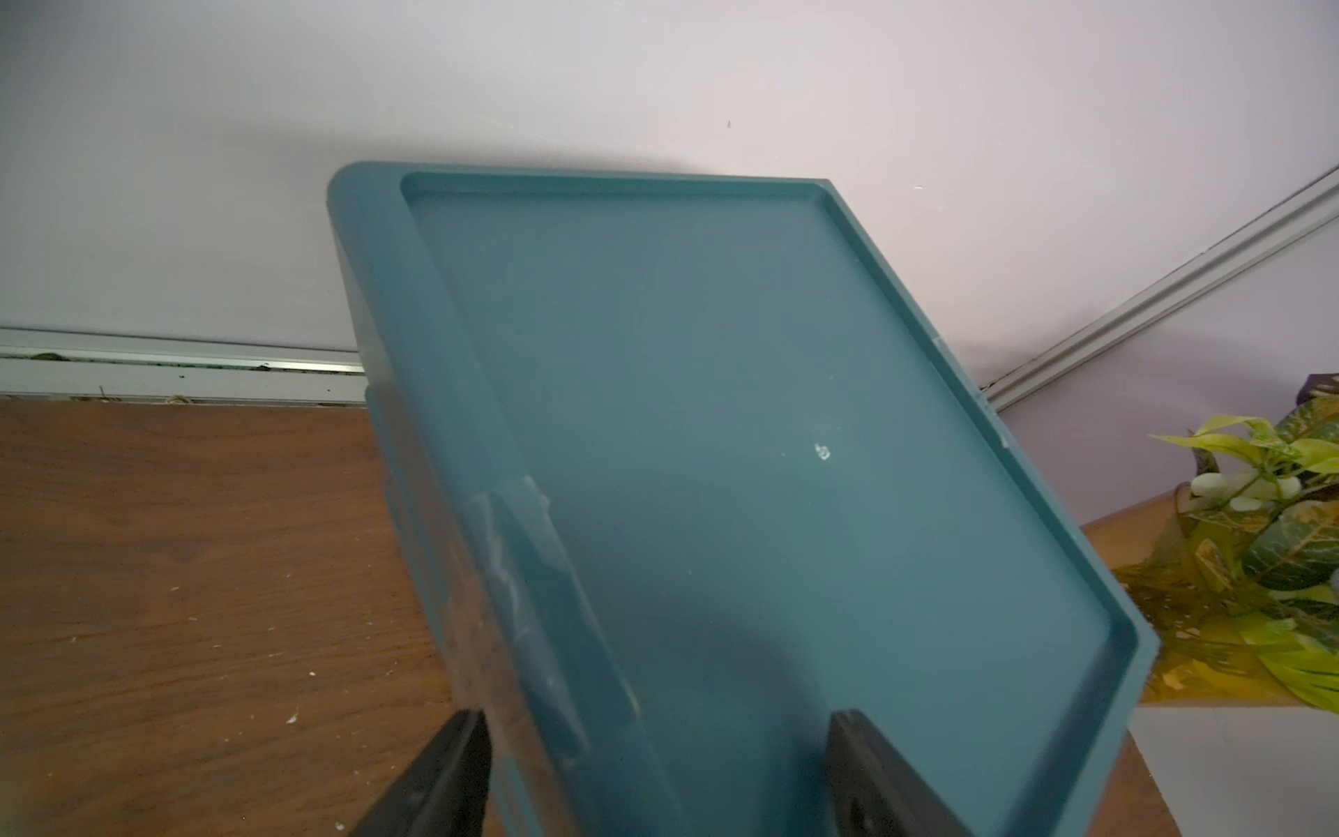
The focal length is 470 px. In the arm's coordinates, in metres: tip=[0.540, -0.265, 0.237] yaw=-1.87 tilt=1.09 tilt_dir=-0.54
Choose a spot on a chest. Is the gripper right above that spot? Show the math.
Chest: at (724, 434)
Going straight down, the gripper lands at: (668, 704)
Error right in the image ≈ 0.014 m
Error up in the image ≈ 0.061 m
Image right, in the arm's axes = (cos(yaw), sin(yaw)) = (cos(-1.87), sin(-1.87)) = (-0.295, -0.956)
Image up, in the arm's axes = (-sin(yaw), cos(yaw)) = (0.956, -0.295)
Move = error right * image right + error up * image up = 0.014 * (-0.295, -0.956) + 0.061 * (0.956, -0.295) = (0.054, -0.031) m
Target = tip + move = (0.540, -0.265) + (0.054, -0.031) = (0.594, -0.296) m
Length of the move = sqrt(0.054^2 + (-0.031)^2) = 0.062 m
Lined up (within 0.02 m)? 0.062 >= 0.02, so no
